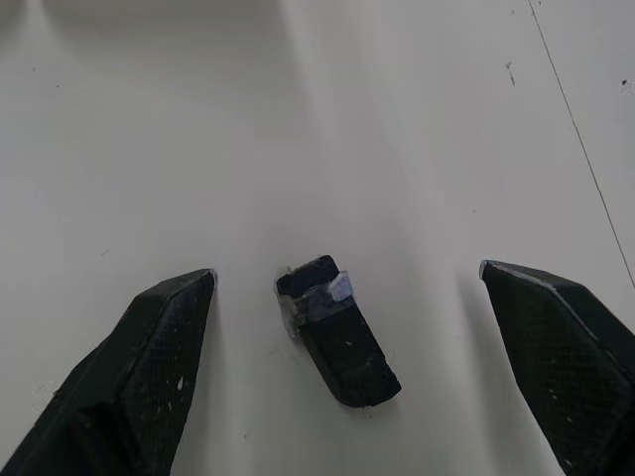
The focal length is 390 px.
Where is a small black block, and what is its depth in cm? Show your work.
Pixel: (336, 337)
Edge pixels: (300, 266), (366, 406)
Span in pixels = sqrt((366 - 300)**2 + (406 - 266)**2) = 155 px
Real span ~ 3.9 cm
Depth = focal length * real span / span in pixels = 390 * 3.9 / 155 = 9.8 cm
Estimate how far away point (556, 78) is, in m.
0.16
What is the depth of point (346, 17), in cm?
13.9
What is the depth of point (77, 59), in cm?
11.1
